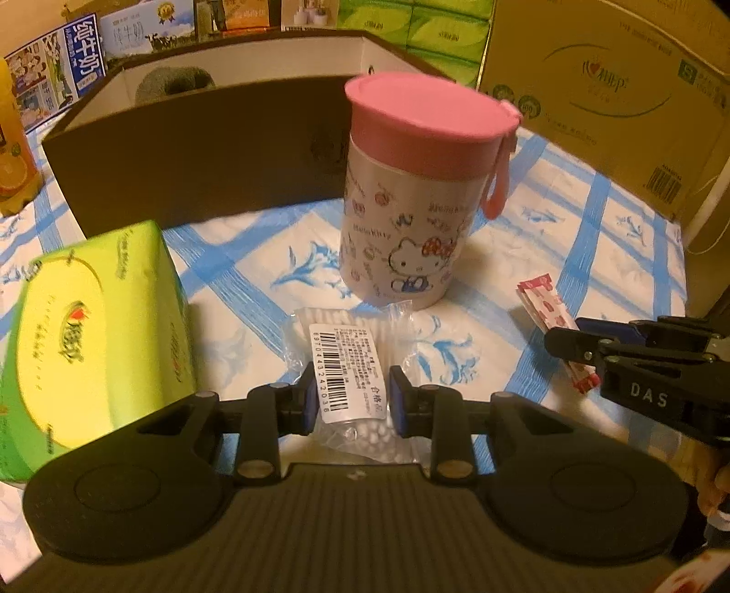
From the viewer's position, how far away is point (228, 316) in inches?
8.63

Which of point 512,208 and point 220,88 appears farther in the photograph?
point 512,208

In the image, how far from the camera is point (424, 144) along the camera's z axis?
0.141 m

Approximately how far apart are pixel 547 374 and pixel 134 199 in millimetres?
346

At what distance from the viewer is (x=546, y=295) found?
21.3cm

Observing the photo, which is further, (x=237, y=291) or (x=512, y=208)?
(x=512, y=208)

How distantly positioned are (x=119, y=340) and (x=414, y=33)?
1.975ft

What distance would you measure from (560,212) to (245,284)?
0.338 meters

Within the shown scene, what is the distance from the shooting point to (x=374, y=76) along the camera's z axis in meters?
0.170

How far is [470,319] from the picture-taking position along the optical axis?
0.769ft

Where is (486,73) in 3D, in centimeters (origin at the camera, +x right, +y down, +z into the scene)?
(22.1, -36.2, 45.8)

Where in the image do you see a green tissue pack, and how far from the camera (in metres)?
[91,329], 0.113 metres

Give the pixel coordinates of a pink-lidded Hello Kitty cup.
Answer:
(406, 228)

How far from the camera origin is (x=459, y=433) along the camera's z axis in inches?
2.92

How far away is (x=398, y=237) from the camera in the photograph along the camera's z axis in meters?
0.187

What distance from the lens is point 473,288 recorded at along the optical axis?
252 mm

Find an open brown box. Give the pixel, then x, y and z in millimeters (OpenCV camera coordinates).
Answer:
(205, 151), at (-112, -103, 223)

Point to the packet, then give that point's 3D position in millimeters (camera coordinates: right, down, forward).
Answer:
(543, 301), at (130, 9, 209)

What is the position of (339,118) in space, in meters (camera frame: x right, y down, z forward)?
(-0.012, -0.129, 0.237)

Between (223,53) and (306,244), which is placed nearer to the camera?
(306,244)

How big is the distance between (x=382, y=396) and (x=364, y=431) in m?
0.017
